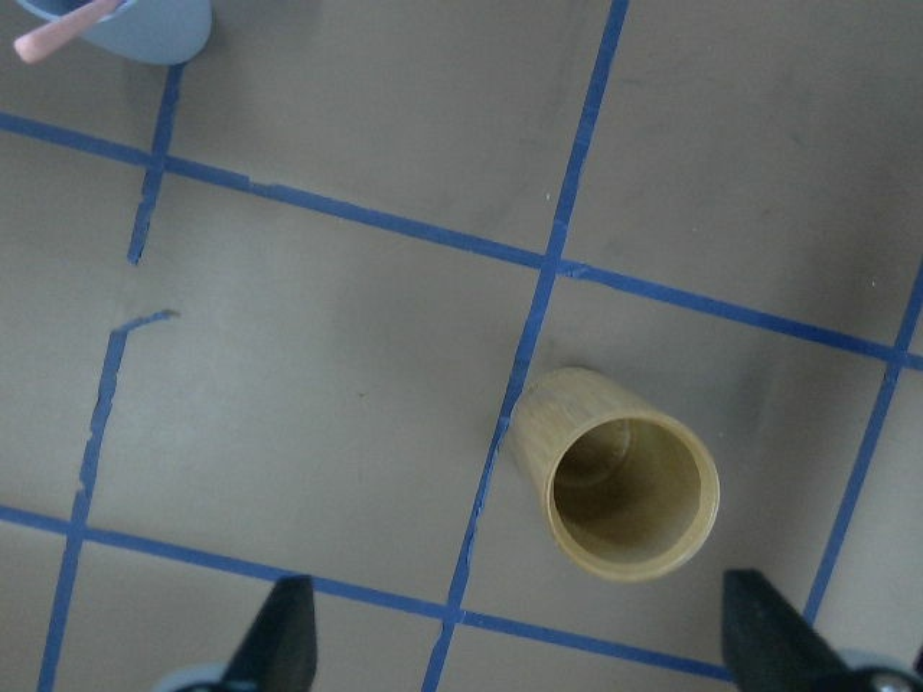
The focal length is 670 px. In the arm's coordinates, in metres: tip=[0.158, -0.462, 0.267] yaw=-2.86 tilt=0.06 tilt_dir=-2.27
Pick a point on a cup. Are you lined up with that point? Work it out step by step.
Cup: pixel (623, 476)
Where the gripper would land: (464, 405)
Offset right in the picture ≈ 0.094 m
Offset up in the picture ≈ -0.043 m
Picture right, in the arm's axes = (cos(yaw), sin(yaw)) = (cos(-2.86), sin(-2.86)) = (-0.961, -0.278)
Picture up, in the arm's axes = (-sin(yaw), cos(yaw)) = (0.278, -0.961)
Move = offset right * picture right + offset up * picture up = 0.094 * (-0.961, -0.278) + (-0.043) * (0.278, -0.961) = (-0.102, 0.015) m
Target = tip + move = (0.158, -0.462) + (-0.102, 0.015) = (0.056, -0.447) m
Length of the move = sqrt((-0.102)^2 + 0.015^2) = 0.103 m
Lined up (within 0.02 m)? 0.103 >= 0.02, so no
